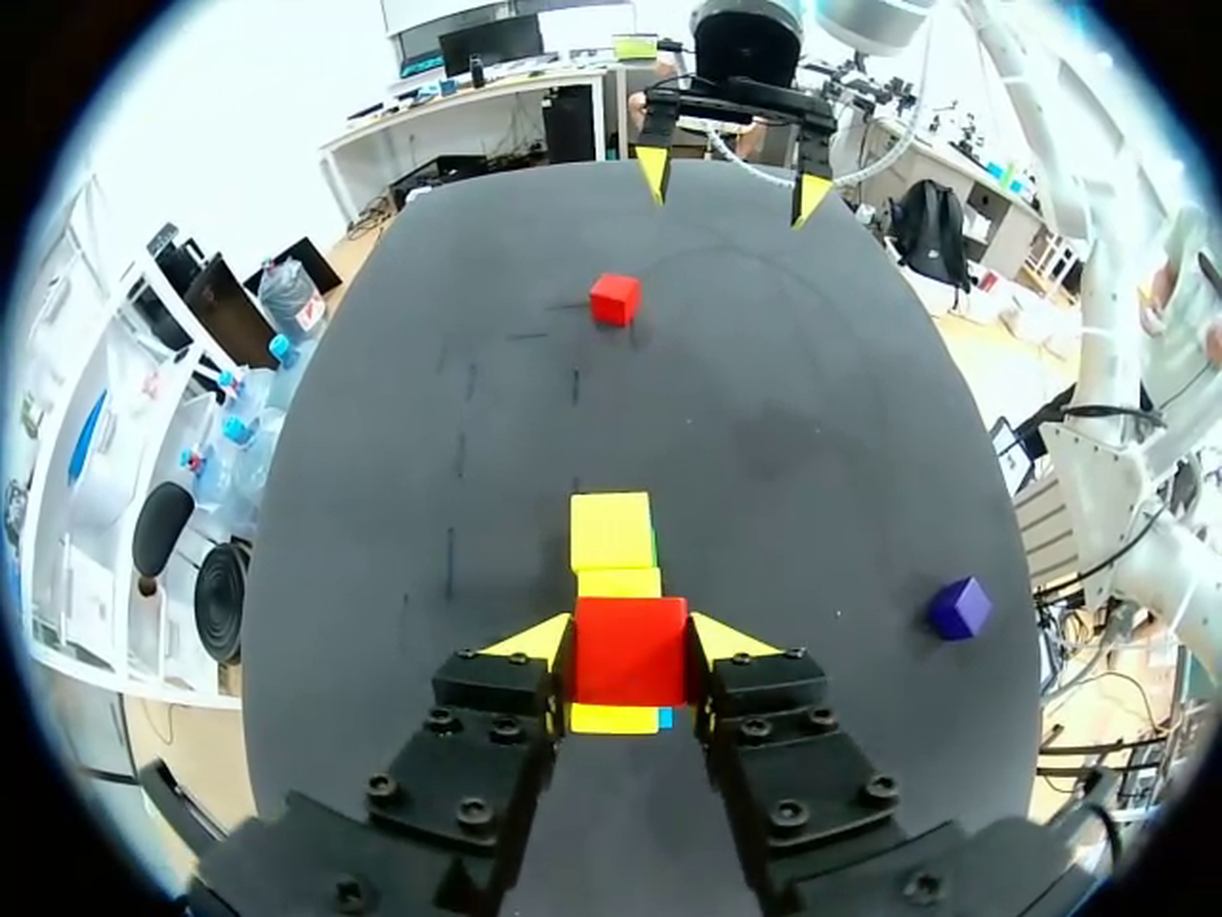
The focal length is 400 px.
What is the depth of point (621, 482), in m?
0.258
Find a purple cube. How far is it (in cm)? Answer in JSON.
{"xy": [961, 610], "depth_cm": 18.0}
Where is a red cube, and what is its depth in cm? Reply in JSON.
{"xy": [617, 295], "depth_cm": 29.4}
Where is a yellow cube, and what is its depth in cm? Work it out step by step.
Position in the image: (613, 533)
Edge pixels: (571, 533), (649, 528)
Size in pixels = sqrt((649 - 571)^2 + (533 - 528)^2) = 78 px
True size: about 3.0 cm
Depth = focal length * true size / size in pixels = 400 * 3.0 / 78 = 15.4 cm
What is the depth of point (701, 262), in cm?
36.1
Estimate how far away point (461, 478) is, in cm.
26.1
